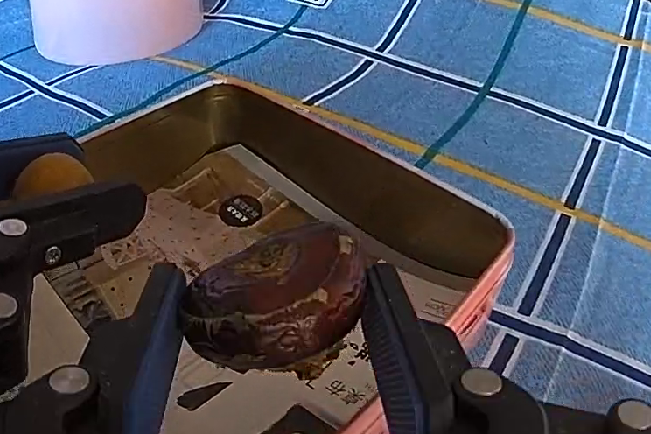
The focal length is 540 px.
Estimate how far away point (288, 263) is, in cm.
10.6
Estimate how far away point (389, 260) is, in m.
0.208
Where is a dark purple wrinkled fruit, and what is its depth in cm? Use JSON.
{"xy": [275, 304], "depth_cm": 9.8}
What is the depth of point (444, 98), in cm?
31.6
